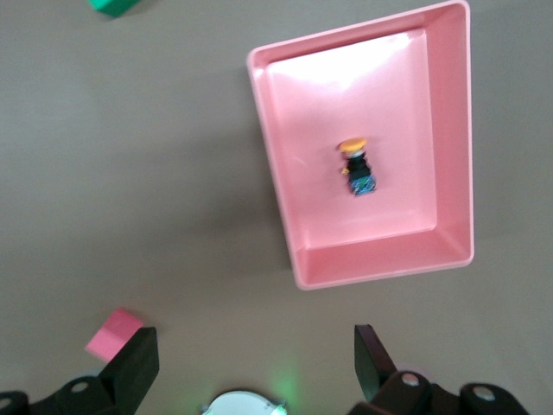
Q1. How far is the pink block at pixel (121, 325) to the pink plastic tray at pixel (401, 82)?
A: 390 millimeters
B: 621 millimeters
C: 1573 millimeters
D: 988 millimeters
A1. B

